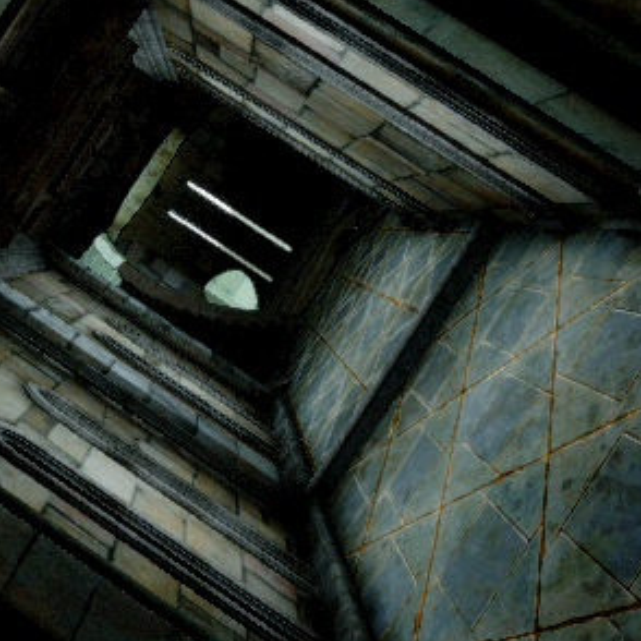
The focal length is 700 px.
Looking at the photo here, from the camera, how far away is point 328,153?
26.3 feet

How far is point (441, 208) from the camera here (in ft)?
24.8

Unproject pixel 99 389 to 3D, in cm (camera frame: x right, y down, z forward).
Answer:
(-196, 59, 608)

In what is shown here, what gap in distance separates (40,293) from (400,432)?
430 cm

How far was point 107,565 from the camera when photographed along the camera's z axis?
139 inches

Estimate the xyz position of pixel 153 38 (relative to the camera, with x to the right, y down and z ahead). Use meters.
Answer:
(-1.89, -3.22, 7.37)

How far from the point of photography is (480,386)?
5314 millimetres

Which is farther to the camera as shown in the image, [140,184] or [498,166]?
[140,184]

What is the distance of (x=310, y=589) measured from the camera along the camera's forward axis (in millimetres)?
5371

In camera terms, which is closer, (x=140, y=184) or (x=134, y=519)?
(x=134, y=519)

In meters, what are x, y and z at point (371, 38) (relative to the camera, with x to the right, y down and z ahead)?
(0.29, -1.63, 3.91)

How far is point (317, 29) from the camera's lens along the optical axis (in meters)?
4.22

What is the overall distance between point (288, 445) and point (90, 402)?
2975 mm

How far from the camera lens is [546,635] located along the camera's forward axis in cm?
352

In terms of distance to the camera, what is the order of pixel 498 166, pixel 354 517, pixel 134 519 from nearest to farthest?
pixel 134 519
pixel 498 166
pixel 354 517

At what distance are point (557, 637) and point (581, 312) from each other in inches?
76.3

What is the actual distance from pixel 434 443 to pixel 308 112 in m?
3.31

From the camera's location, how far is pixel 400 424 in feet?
20.4

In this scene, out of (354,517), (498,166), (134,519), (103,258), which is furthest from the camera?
(103,258)

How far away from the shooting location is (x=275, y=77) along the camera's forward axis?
6.16m

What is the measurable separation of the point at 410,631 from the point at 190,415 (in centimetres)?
285

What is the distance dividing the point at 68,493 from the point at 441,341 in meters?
3.50

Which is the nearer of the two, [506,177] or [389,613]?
[389,613]
